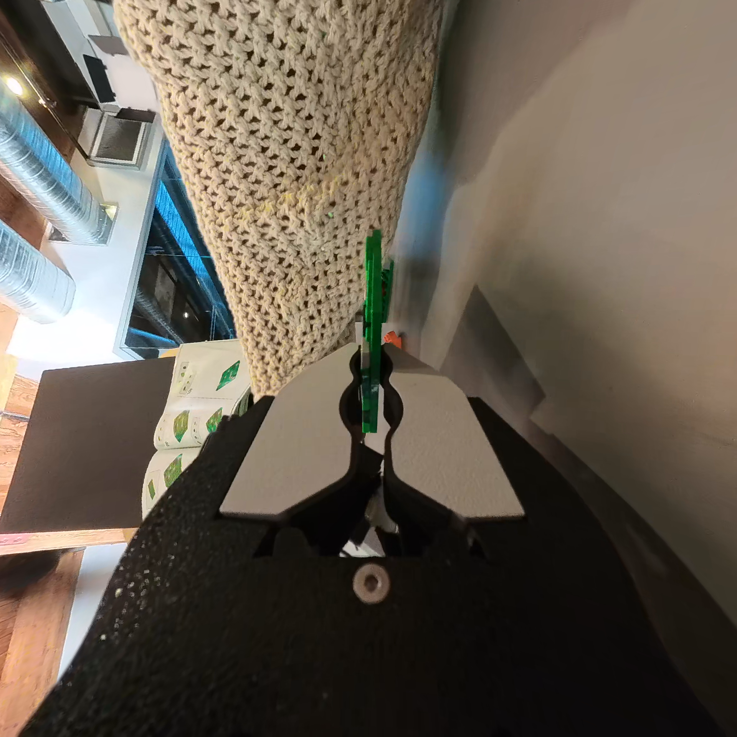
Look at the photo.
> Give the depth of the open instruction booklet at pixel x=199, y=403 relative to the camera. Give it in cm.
The depth is 50.3cm.
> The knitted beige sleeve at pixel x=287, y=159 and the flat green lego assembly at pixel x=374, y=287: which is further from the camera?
The knitted beige sleeve is further away.
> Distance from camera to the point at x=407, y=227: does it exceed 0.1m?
yes
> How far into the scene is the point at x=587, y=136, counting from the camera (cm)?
About 8.9cm.
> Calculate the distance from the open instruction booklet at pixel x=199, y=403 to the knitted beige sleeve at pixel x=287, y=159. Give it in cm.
Around 46.2cm, point to point.
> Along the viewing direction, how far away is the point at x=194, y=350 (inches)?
22.6in from the camera.
